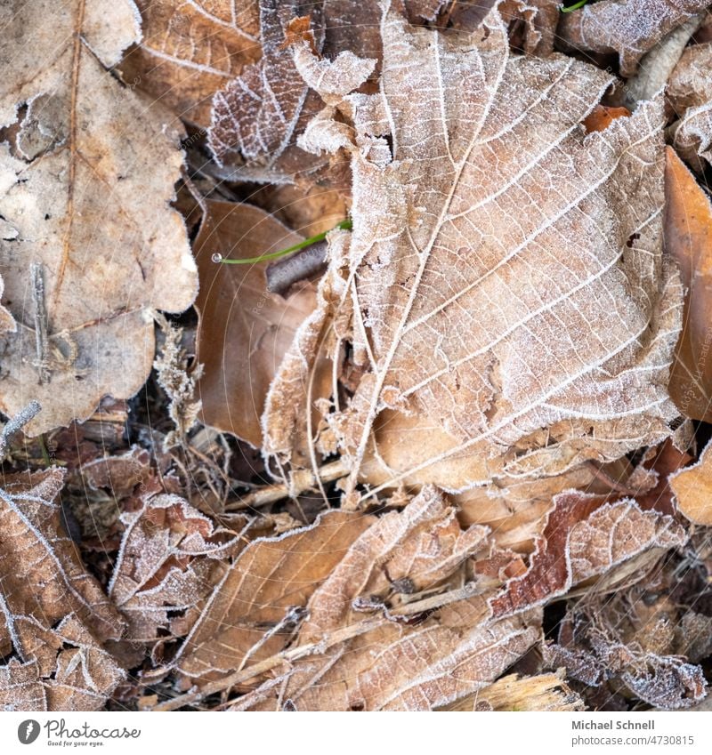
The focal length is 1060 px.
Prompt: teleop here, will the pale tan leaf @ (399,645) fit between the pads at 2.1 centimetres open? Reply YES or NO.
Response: NO.

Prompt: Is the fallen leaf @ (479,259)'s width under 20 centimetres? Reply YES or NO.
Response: YES.

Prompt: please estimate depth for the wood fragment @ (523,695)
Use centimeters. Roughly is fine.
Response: Roughly 21 centimetres from the viewpoint.

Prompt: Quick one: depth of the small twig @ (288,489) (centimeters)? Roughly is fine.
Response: Roughly 21 centimetres.

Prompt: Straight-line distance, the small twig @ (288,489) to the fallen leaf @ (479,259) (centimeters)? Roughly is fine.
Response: The distance is about 6 centimetres.

